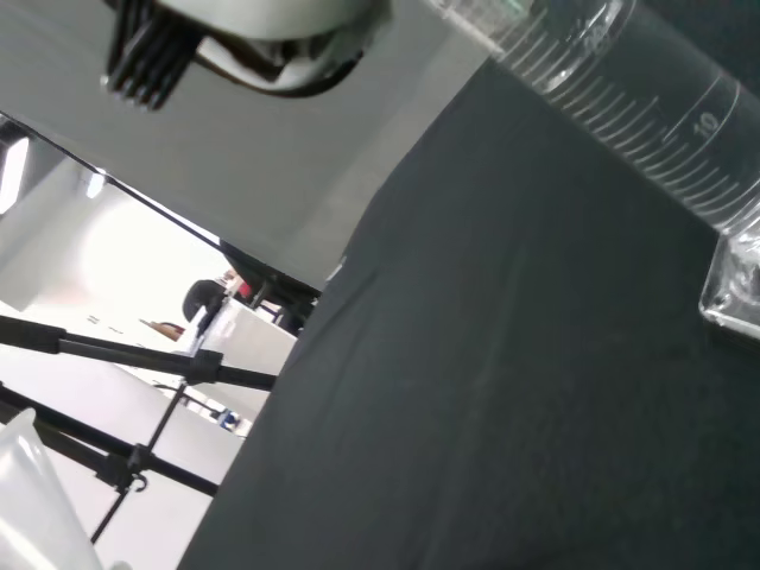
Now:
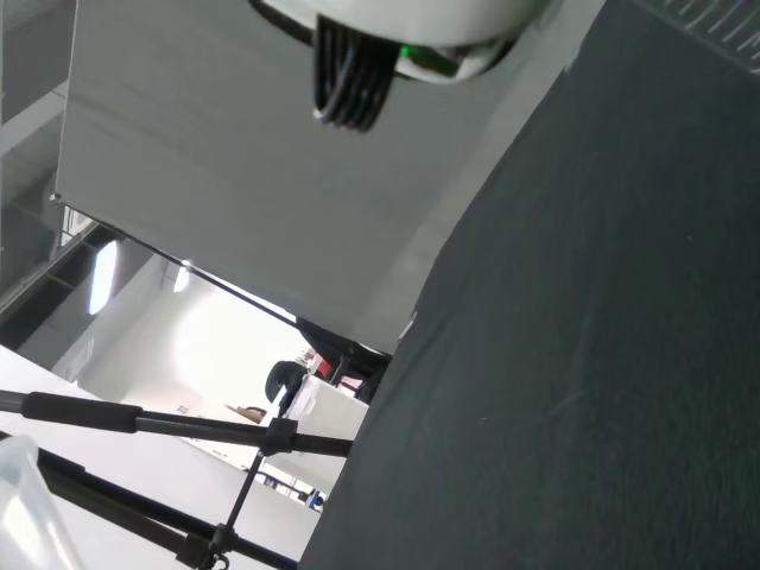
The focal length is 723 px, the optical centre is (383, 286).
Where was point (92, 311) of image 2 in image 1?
[0, 211]
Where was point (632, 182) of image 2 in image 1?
[555, 186]
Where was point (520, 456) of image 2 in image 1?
[436, 423]
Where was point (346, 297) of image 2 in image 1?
[272, 225]
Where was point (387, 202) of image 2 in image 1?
[321, 134]
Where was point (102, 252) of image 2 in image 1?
[13, 149]
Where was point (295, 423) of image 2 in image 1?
[220, 355]
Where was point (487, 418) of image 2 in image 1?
[408, 382]
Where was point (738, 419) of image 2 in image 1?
[609, 427]
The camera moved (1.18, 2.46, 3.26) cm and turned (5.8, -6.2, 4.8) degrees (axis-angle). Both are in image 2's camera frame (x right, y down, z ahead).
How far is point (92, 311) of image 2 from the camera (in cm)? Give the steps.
In image 1: (0, 211)
Lens distortion: small
Corrected for the turn = (0, 211) rotated by (-5.8, 6.2, -4.8) degrees = (94, 314)
Parallax in y = 314 − 311 = 3 px, too small to triangulate
Depth by eye ≈ 696.3 cm
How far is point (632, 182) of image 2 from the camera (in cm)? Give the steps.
In image 1: (555, 186)
Lens distortion: small
Corrected for the turn = (555, 186) rotated by (-5.8, 6.2, -4.8) degrees = (632, 240)
Parallax in y = 240 − 182 = 58 px
Pixels from centre = 240 − 286 = -46 px
Depth = (focal length × move down − pixels from centre × move ahead) ÷ parallax = (723 × 2.46 − (-46) × 3.26) ÷ 58 = (1778.58 − (-149.96)) ÷ 58 = 1928.54 ÷ 58 = 33.3 cm
